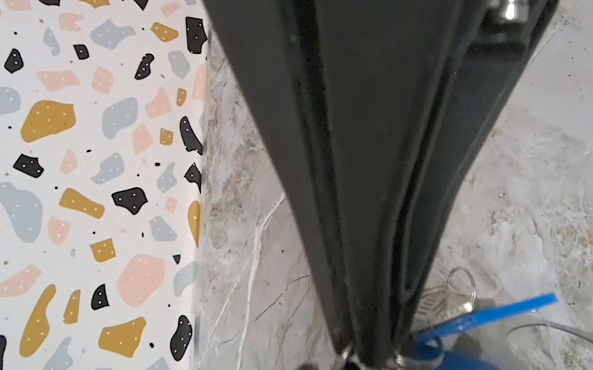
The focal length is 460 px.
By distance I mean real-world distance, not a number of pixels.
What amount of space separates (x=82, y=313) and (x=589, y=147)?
0.53 metres

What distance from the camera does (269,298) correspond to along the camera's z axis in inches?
19.69

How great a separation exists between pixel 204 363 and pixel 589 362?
1.384 ft

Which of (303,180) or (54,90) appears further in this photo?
(54,90)

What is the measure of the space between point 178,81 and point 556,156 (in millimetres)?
515

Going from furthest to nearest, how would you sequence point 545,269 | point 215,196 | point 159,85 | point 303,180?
1. point 159,85
2. point 215,196
3. point 545,269
4. point 303,180

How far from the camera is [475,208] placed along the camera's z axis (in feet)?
1.12

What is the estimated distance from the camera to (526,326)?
308 millimetres

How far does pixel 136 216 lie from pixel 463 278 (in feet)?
1.37

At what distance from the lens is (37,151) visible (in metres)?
0.53

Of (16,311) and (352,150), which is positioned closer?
(352,150)

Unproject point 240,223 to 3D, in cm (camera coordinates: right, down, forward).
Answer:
(-6.5, 4.0, 55.4)

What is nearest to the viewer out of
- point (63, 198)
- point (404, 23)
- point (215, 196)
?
point (404, 23)

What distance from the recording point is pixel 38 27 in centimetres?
54.4

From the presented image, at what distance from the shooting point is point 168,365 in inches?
23.83

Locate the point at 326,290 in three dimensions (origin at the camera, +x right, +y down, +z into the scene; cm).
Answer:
(0.6, 1.8, 8.7)

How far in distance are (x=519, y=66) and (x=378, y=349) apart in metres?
0.06

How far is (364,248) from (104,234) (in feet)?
1.81

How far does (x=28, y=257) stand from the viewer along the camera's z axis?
516 mm

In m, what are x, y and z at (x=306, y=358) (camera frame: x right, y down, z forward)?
(0.012, 0.151, 0.452)

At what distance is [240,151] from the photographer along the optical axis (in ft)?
1.87

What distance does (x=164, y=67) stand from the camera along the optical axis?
649mm

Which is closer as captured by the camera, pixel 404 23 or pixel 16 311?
pixel 404 23
